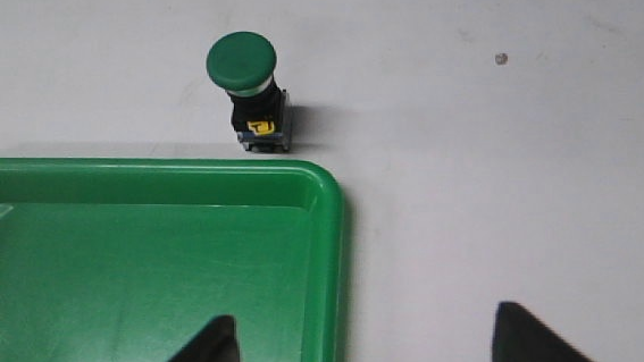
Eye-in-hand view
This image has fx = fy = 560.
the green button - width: 4 centimetres
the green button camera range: 31 centimetres
